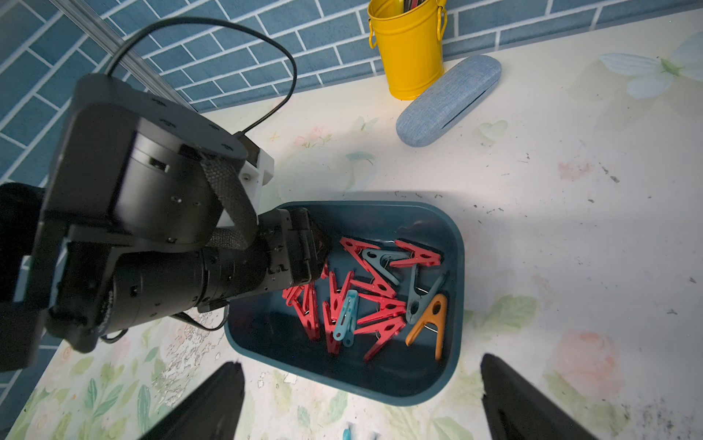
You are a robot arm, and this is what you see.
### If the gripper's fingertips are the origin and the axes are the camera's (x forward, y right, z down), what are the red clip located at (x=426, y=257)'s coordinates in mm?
(187, 81, -19)

